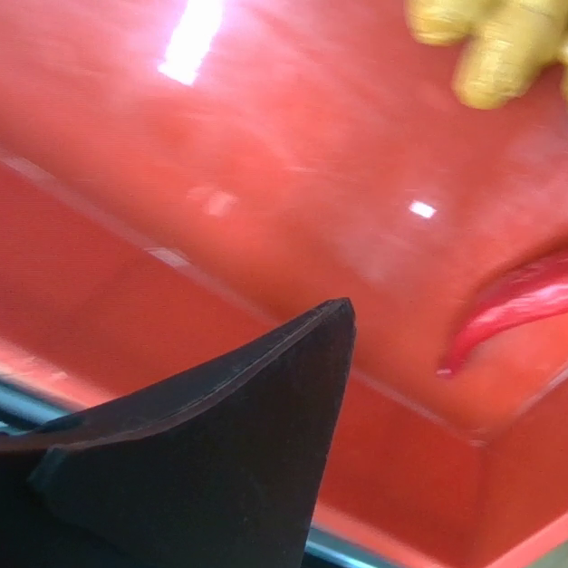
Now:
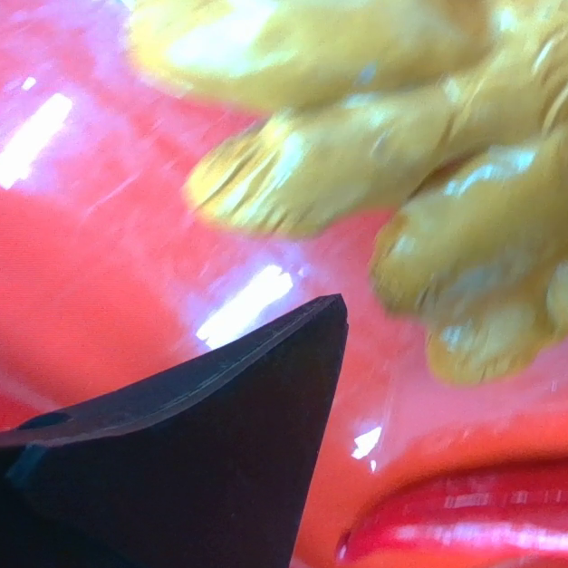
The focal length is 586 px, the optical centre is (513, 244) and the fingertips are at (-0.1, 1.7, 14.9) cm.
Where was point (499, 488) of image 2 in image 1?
[552, 262]
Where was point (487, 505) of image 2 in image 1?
[545, 273]
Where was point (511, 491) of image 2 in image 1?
[562, 261]
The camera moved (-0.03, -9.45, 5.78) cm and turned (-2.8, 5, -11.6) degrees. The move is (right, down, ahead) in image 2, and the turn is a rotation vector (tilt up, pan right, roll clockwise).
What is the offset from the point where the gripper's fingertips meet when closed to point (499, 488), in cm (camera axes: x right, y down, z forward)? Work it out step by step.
Match in image 1: (552, 262)
Lens distortion: small
With the camera's turn undone = (552, 262) rotated by (2.8, -5, 11.6) degrees = (500, 236)
Disparity in y = 236 - 488 = -252 px
Pixels from centre = 236 - 244 = -8 px
Depth = (focal length * move down - pixels from centre * move ahead) / disparity = (586 * (-9.45) - (-8) * 5.78) / (-252) = (-5537.7 - (-46.24)) / (-252) = -5491.46 / (-252) = 21.8 cm
Right of the camera = (x - centre x) * depth / focal length = (499 - 513) * 21.8 / 586 = -0.5 cm
Down from the camera = (y - centre y) * depth / focal length = (488 - 244) * 21.8 / 586 = 9.1 cm
From the fingertips = (right, down, depth) - fingertips = (-0.5, 9.1, 21.8) - (-0.1, 1.7, 14.9) = (-0.4, 7.4, 6.9) cm
Between the fingers? no
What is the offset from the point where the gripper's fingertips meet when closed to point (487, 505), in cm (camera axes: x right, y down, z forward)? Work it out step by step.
Match in image 1: (545, 273)
Lens distortion: small
With the camera's turn undone = (545, 273) rotated by (2.8, -5, 11.6) degrees = (491, 245)
Disparity in y = 245 - 505 = -260 px
Pixels from centre = 245 - 244 = 1 px
Depth = (focal length * move down - pixels from centre * move ahead) / disparity = (586 * (-9.45) - 1 * 5.78) / (-260) = (-5537.7 - 5.78) / (-260) = -5543.48 / (-260) = 21.3 cm
Right of the camera = (x - centre x) * depth / focal length = (487 - 513) * 21.3 / 586 = -0.9 cm
Down from the camera = (y - centre y) * depth / focal length = (505 - 244) * 21.3 / 586 = 9.5 cm
From the fingertips = (right, down, depth) - fingertips = (-0.9, 9.5, 21.3) - (-0.1, 1.7, 14.9) = (-0.8, 7.8, 6.4) cm
Between the fingers? no
